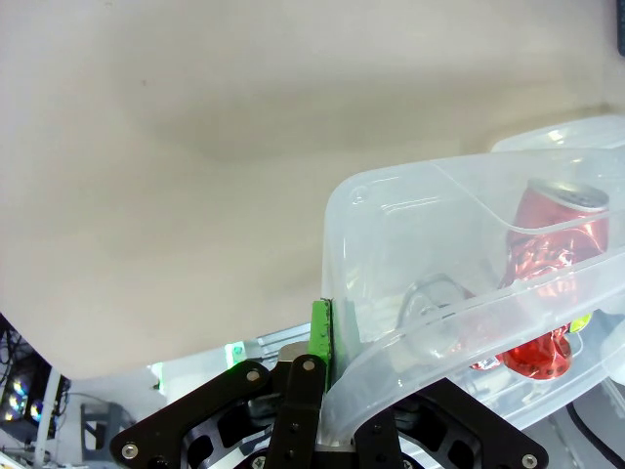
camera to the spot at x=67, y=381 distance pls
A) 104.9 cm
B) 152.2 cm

B

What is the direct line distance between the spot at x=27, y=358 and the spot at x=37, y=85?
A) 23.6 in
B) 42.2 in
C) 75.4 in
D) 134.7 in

C

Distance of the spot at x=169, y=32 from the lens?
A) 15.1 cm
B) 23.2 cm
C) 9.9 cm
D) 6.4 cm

B

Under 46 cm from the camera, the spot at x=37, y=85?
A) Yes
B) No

A

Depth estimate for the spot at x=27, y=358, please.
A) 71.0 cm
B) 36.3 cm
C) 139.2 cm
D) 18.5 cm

C

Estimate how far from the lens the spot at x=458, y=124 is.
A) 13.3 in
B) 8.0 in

A

